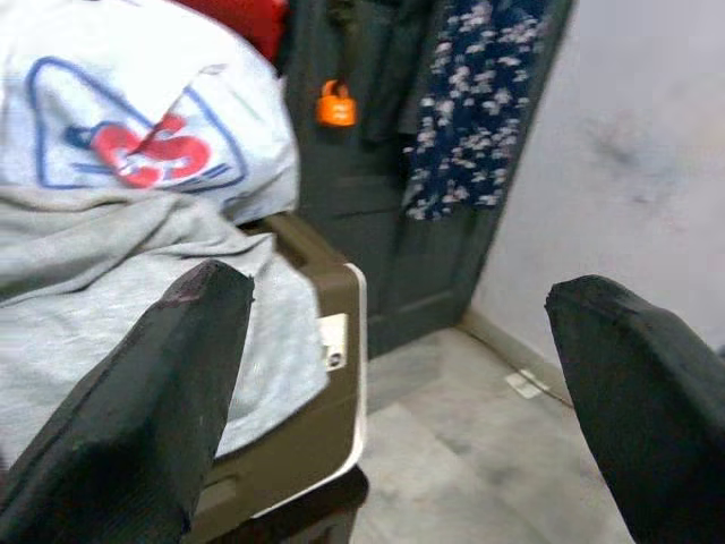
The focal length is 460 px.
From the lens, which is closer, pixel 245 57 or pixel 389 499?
pixel 245 57

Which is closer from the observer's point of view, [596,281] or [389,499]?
[596,281]

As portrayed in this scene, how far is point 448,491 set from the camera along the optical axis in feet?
3.480

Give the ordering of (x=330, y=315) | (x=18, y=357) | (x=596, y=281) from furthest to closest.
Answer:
(x=330, y=315) > (x=18, y=357) > (x=596, y=281)

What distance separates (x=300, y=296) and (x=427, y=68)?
2.244 ft

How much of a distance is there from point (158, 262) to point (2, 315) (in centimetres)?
8.6

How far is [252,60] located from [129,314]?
0.313m

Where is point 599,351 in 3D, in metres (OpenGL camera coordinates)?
(0.042, -0.015, -0.081)

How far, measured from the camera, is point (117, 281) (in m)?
0.282

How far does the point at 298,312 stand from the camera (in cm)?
35.2

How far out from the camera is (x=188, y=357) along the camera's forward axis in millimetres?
69

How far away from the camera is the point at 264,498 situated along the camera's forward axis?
42.0 cm

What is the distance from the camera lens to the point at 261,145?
0.440 meters

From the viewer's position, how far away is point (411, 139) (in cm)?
97.6

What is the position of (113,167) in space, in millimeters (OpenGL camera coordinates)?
(-193, 77, -353)

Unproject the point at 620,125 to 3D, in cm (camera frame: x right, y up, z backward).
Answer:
(62.0, 34.0, -109.6)

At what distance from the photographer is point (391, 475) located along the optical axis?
42.34 inches

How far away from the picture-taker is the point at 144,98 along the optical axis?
0.366 metres

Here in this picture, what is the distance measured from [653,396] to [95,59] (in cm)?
42.2

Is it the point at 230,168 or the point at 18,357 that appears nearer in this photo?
the point at 18,357

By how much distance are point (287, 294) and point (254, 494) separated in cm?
19.8

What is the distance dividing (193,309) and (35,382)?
0.792ft

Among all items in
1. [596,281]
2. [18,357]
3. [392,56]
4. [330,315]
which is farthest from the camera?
[392,56]
